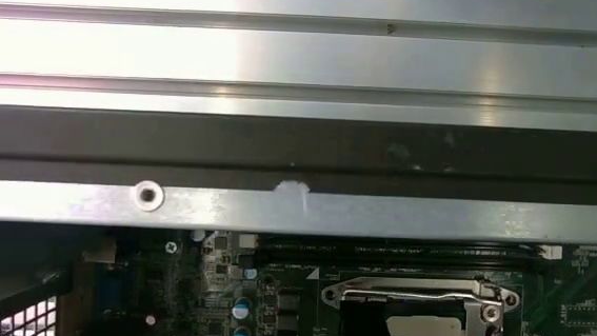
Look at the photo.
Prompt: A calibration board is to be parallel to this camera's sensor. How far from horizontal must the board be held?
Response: 4 degrees

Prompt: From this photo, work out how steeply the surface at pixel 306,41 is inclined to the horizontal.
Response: 0 degrees

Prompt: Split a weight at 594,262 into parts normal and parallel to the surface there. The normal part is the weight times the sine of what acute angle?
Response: 88 degrees

